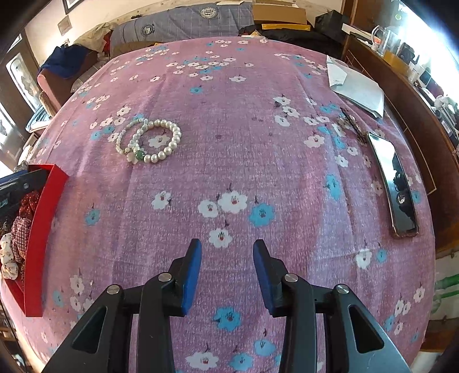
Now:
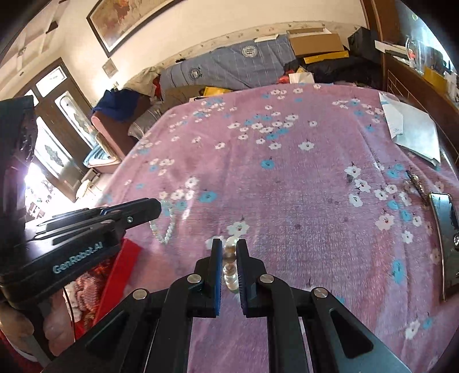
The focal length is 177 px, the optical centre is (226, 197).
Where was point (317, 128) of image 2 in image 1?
[252, 68]
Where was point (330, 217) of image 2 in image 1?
[253, 131]
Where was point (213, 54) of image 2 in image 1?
[170, 13]
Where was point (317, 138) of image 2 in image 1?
[250, 74]
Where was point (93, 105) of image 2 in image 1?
[41, 64]
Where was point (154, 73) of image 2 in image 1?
[107, 29]
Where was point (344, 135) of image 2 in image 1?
[279, 76]
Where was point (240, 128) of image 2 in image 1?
[177, 66]
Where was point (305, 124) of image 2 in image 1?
[241, 65]
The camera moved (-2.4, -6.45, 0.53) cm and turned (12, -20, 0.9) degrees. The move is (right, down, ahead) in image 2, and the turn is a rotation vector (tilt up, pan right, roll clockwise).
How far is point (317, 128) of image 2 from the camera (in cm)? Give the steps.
Same point in image 1: (252, 68)
Lens distortion: too large to triangulate
Estimated depth ≈ 28.3 cm
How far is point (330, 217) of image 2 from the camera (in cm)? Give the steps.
Same point in image 1: (253, 131)
Lens distortion: too large to triangulate
Estimated depth ≈ 18.6 cm
